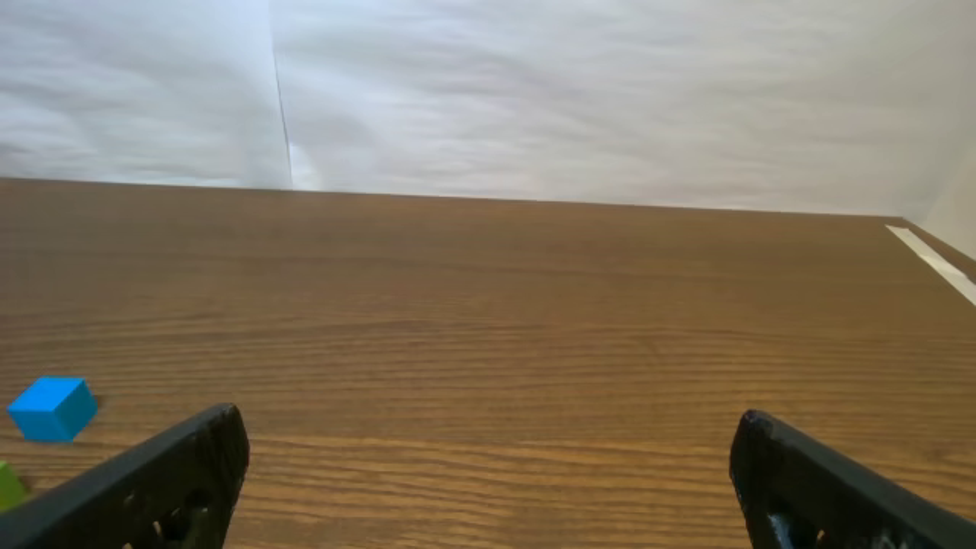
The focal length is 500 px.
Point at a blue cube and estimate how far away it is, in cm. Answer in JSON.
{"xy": [52, 410], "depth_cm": 28.7}
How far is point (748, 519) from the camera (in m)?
0.09
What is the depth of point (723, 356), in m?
0.40
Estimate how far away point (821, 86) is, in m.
0.57
